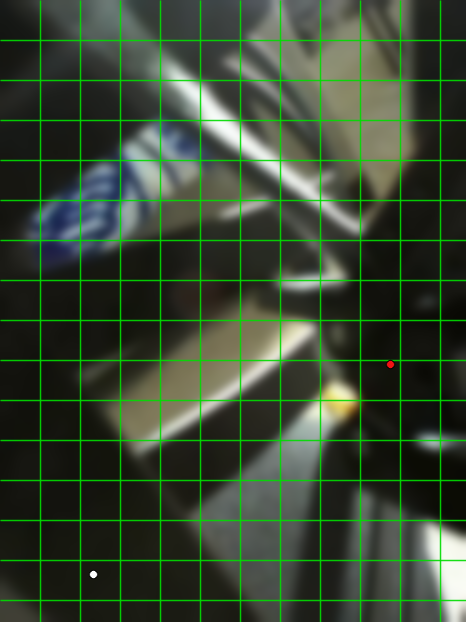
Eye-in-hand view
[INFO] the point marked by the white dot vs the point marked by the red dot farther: The point marked by the red dot
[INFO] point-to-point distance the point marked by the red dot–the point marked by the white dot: 6.1 cm
